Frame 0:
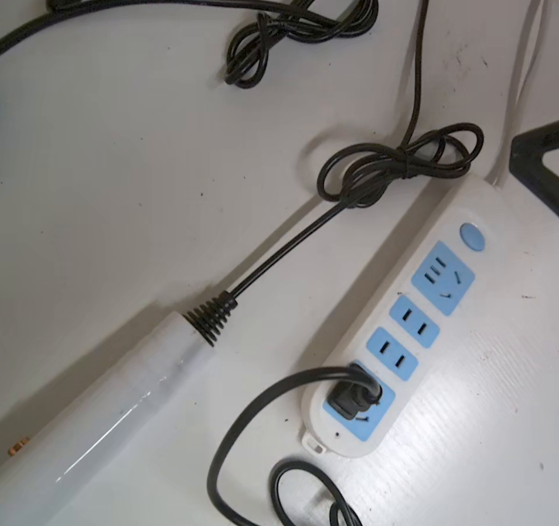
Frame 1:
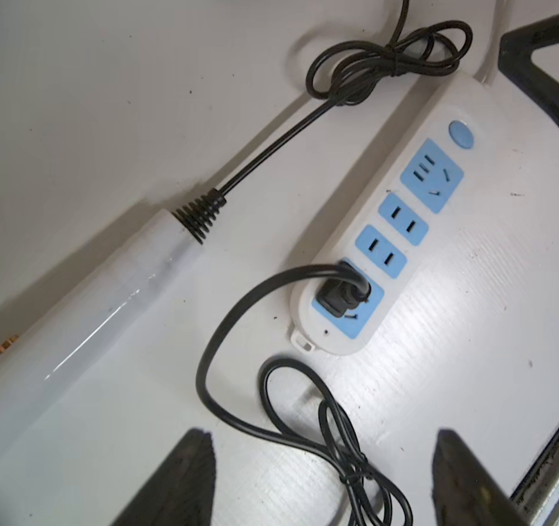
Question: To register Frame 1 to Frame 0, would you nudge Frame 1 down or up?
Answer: Down

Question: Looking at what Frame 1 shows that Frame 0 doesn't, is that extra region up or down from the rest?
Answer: Down

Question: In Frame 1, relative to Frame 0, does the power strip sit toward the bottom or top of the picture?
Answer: Top

